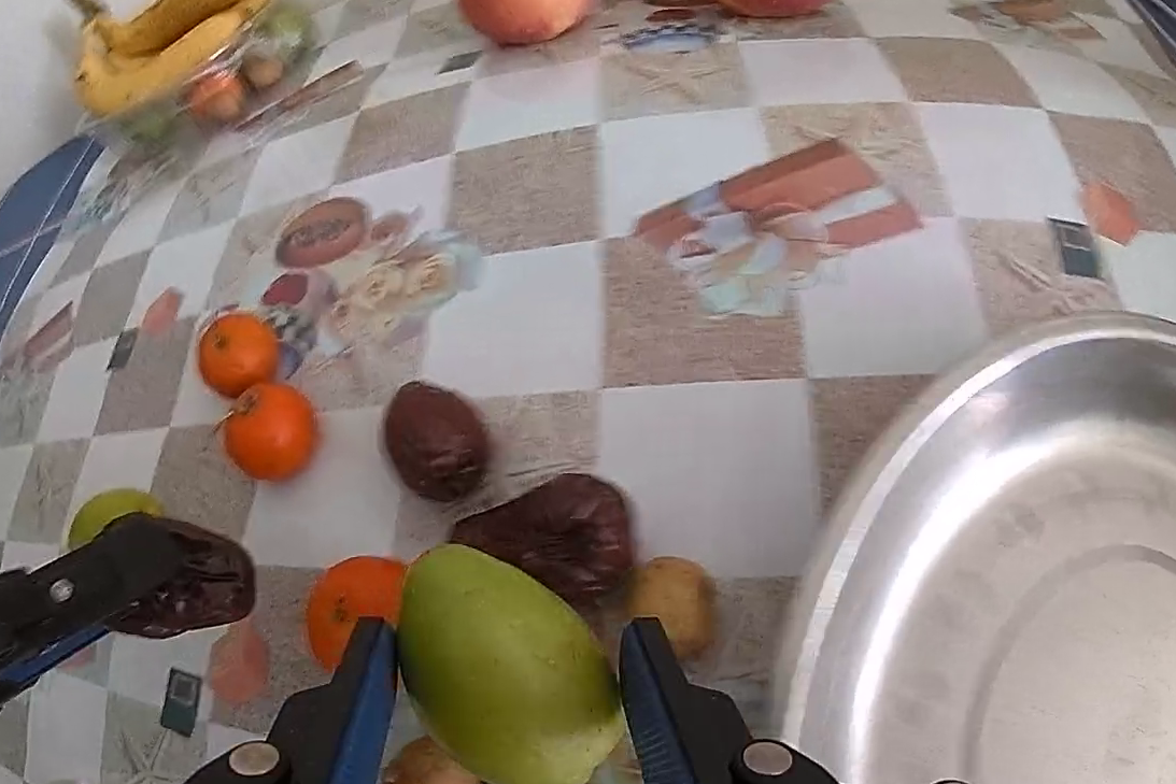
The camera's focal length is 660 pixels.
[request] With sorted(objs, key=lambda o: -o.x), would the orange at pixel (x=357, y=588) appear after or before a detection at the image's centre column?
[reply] After.
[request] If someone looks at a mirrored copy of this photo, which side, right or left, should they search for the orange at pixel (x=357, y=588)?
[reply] Right.
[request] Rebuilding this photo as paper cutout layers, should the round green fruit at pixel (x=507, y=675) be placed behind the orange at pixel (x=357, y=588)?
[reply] No.
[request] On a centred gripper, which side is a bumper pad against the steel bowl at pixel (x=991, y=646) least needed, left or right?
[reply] Left.
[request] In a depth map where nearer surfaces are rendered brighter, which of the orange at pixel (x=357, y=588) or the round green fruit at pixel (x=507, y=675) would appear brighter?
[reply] The round green fruit.
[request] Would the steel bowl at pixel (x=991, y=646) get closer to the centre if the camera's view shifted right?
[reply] Yes.
